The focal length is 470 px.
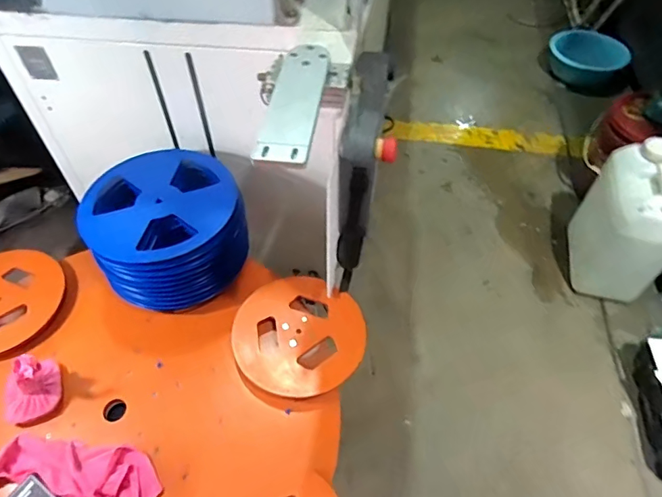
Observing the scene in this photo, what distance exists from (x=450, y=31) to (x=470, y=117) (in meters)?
0.501

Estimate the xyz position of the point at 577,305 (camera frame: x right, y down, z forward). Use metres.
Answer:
(0.784, 0.181, 1.558)

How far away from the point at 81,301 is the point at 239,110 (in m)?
0.554

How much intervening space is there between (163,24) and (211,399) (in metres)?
0.728

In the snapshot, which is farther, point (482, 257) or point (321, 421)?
point (482, 257)

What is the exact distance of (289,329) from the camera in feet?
3.180

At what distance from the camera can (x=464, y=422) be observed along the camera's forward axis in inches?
54.28

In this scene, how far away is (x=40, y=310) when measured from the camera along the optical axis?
39.19 inches

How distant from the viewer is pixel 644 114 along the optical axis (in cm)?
156.9

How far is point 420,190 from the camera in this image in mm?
1814

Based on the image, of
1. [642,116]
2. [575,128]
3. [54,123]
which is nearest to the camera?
[54,123]

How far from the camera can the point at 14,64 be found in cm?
97.3

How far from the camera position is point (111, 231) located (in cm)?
89.4

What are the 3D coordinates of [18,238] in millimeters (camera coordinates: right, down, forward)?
(-1188, -37, 1742)

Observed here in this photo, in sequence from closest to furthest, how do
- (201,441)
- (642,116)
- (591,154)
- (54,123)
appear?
1. (201,441)
2. (54,123)
3. (642,116)
4. (591,154)

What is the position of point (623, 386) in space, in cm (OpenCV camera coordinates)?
(84.2, 39.7, 141.3)

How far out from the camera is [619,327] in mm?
1511

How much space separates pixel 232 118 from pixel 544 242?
120.6 cm

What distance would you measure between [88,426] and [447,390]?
0.982 m

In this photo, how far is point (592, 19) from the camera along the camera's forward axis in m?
2.430

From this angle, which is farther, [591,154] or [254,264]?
[591,154]

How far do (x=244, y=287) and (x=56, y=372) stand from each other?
16.02 inches

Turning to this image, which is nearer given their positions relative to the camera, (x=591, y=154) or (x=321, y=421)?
(x=321, y=421)
